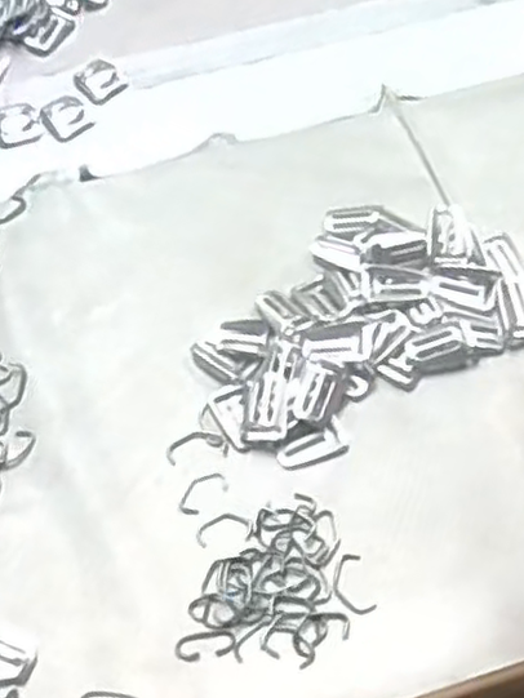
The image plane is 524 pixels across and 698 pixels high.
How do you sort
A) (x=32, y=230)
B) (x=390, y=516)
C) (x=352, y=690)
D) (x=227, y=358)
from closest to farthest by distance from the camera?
(x=352, y=690) < (x=390, y=516) < (x=227, y=358) < (x=32, y=230)

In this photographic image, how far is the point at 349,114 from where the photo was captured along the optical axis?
2.043 feet

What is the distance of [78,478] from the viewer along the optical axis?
0.490 metres

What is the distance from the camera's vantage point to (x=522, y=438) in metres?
0.494

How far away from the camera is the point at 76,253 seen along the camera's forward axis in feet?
1.856

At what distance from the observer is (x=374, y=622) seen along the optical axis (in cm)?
44.4

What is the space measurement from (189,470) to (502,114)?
33.6cm

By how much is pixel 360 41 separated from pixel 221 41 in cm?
10.4

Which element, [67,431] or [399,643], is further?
[67,431]

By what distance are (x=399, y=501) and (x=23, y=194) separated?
0.325m

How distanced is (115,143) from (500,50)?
28.6 centimetres

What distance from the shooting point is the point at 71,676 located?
0.432 meters

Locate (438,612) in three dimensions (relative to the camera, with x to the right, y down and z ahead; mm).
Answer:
(92, 137, 445)

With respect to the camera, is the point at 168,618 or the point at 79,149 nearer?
the point at 168,618

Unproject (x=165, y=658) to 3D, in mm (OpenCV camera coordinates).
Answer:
(-49, 159, 435)

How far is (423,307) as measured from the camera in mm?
530

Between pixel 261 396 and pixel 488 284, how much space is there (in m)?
0.162

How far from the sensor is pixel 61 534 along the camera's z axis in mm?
473

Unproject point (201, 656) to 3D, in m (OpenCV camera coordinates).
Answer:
(-0.031, 0.158, 0.436)

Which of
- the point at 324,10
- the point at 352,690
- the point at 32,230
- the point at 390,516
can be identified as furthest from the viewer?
the point at 324,10

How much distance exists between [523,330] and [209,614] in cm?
24.9

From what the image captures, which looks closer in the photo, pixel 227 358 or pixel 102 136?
pixel 227 358

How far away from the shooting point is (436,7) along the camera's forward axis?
0.666m
